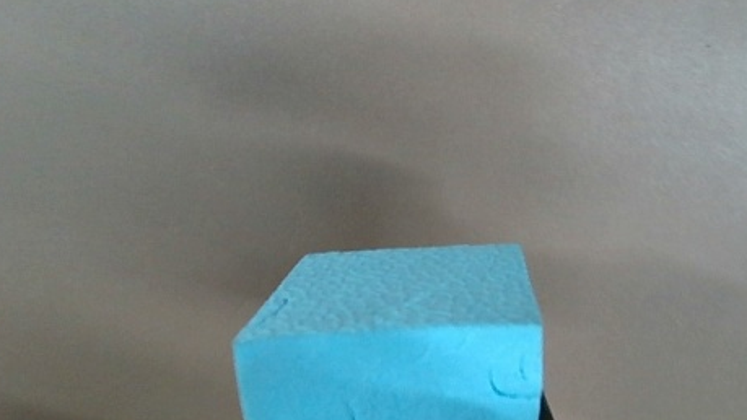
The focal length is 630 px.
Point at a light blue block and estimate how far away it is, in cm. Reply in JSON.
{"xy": [388, 365], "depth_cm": 11.3}
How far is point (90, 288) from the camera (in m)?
0.296
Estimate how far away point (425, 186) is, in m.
0.269
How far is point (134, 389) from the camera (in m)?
0.302
